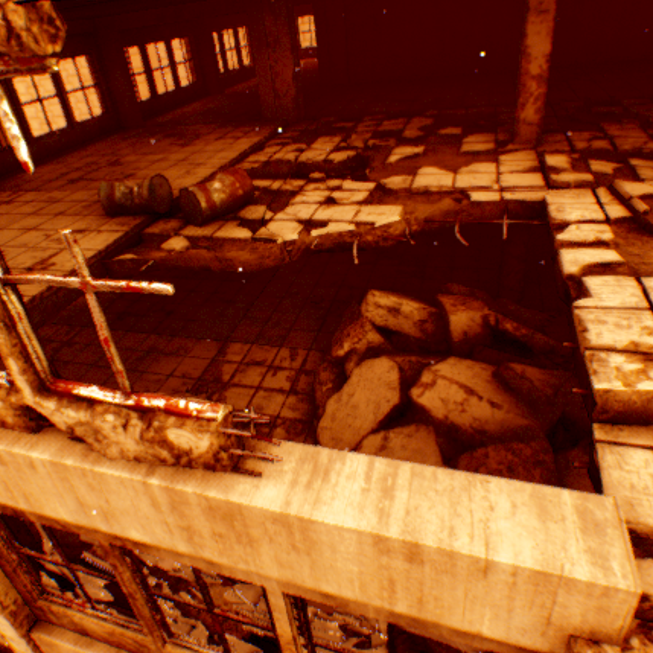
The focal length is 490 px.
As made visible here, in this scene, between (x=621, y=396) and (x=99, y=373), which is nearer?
(x=621, y=396)

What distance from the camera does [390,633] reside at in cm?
337

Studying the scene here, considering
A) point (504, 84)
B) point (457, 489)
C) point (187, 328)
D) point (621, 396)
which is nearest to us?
point (457, 489)

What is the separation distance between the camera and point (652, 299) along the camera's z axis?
406 cm

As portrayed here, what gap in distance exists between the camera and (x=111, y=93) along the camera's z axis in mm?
11961

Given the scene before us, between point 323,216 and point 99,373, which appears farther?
point 99,373

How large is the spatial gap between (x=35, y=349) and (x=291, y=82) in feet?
32.4

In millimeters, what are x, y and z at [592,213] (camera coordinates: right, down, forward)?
(2898, -1260, 5469)

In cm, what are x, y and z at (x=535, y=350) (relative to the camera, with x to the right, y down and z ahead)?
(275, 29, 675)

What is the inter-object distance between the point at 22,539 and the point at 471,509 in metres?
4.39

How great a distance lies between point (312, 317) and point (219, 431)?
7.05 meters

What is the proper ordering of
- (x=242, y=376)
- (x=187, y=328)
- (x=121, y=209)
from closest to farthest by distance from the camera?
(x=121, y=209), (x=242, y=376), (x=187, y=328)

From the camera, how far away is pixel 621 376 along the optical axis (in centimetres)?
338

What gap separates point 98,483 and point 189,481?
669mm

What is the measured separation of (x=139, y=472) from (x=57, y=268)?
12.0ft

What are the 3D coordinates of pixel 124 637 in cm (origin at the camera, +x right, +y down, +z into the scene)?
(-193, 290, 472)

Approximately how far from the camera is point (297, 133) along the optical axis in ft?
34.1

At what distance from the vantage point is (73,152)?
1079 cm

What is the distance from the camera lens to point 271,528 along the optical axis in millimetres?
2677

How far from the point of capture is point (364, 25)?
13991 mm

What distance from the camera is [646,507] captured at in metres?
3.00

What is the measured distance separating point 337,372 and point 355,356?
384 mm
